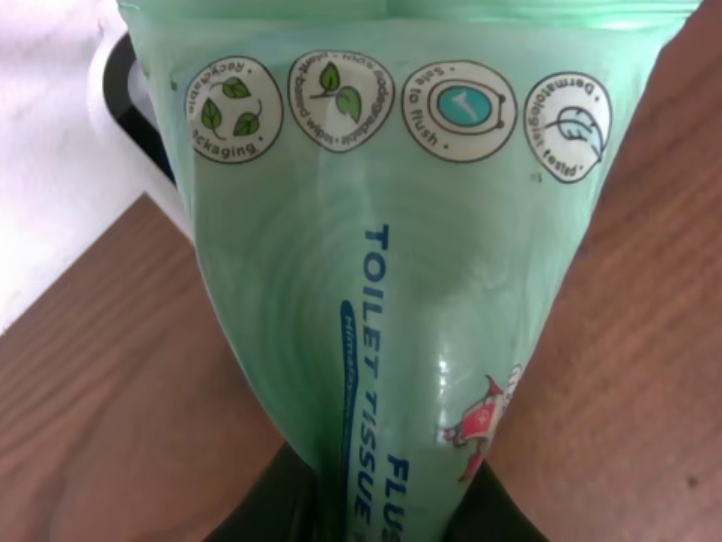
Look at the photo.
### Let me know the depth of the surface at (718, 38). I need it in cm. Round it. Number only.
17

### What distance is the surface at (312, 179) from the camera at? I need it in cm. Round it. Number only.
8

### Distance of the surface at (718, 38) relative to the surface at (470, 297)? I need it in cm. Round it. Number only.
17

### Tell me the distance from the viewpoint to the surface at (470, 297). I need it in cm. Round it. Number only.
8

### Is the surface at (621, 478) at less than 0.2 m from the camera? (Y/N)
Y

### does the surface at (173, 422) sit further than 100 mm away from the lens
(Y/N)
Y

